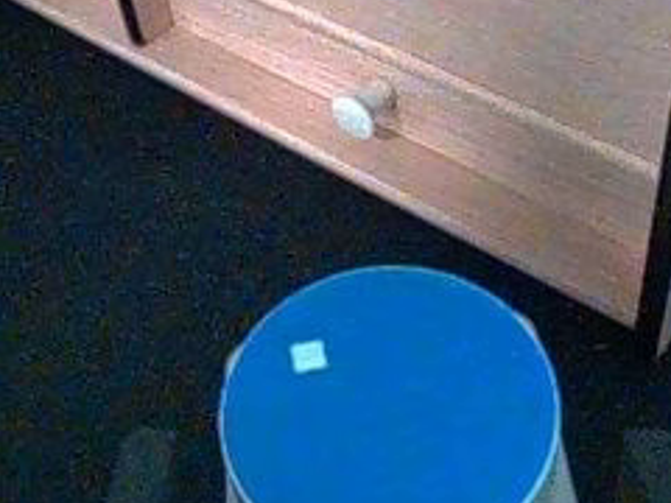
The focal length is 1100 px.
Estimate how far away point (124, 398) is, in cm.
24.6
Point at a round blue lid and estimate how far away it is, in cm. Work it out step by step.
Position in the image: (390, 412)
Endpoints: (219, 420), (557, 420)
Span in pixels = 557 − 219 = 338 px
Actual span ≈ 5.3 cm
Depth = focal length × actual span / span in pixels = 1100 × 5.3 / 338 = 17.2 cm
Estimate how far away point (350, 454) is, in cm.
16.8
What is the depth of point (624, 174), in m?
0.227
